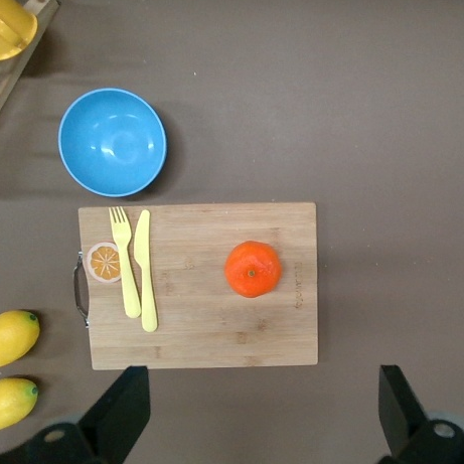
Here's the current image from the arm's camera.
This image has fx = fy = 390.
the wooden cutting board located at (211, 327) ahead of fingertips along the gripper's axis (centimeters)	38.7
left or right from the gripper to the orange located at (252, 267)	left
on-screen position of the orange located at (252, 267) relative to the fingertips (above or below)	above
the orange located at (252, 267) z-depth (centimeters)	49.4
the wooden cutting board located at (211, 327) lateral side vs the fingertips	left
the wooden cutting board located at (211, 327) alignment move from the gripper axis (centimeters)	10.3 to the left, 11.8 down
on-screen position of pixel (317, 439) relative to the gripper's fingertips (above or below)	below
